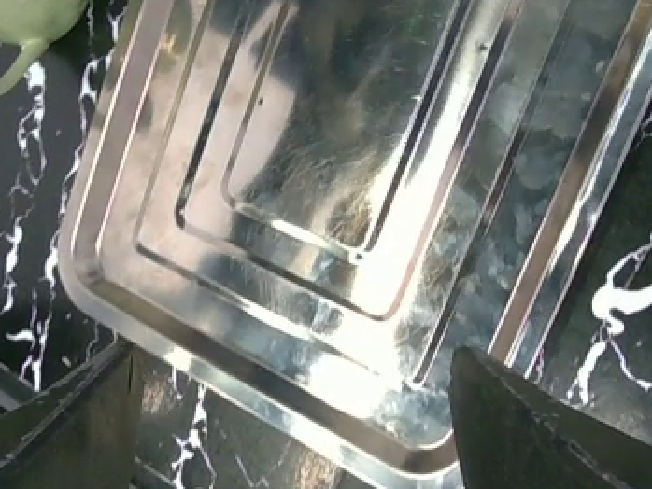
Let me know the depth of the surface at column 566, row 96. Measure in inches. 11.8
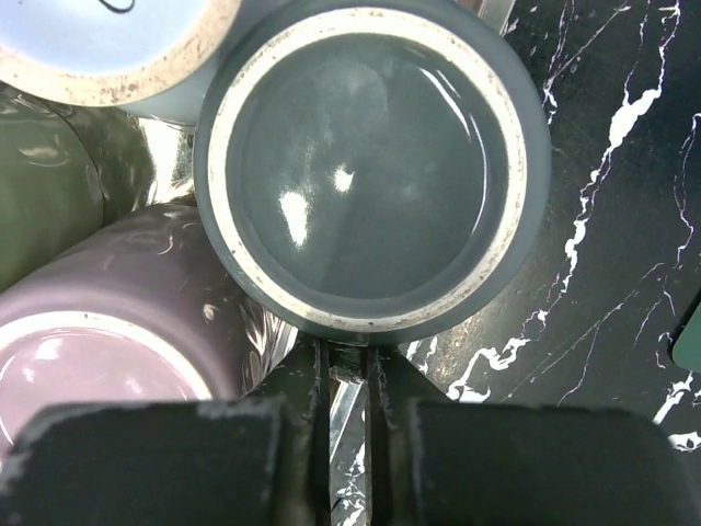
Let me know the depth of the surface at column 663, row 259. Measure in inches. 8.3
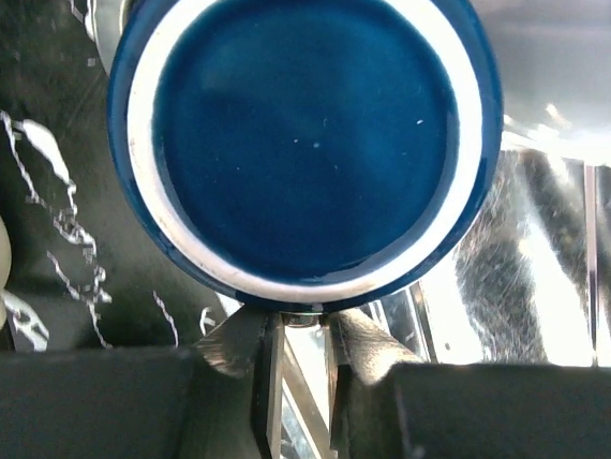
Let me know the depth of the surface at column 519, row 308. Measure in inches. 8.2
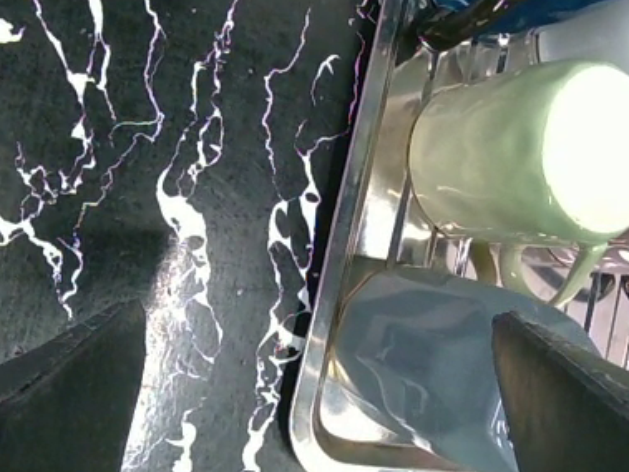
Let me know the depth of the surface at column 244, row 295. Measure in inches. 11.9
